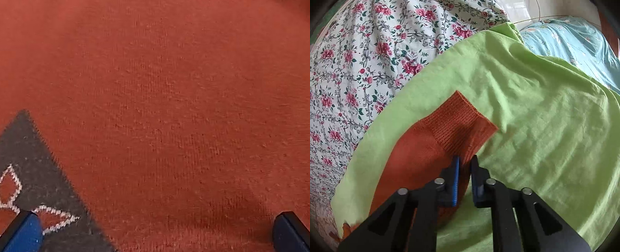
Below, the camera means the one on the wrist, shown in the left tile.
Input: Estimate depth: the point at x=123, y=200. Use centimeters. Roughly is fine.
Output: Depth: 12cm.
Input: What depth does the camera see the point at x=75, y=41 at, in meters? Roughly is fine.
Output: Its depth is about 0.17m.
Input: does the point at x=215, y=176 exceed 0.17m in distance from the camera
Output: No
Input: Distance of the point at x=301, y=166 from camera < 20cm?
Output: Yes
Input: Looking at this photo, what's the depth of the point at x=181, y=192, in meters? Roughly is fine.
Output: Approximately 0.12m.
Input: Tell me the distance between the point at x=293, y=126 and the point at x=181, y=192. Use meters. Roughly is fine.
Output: It comes to 0.07m.
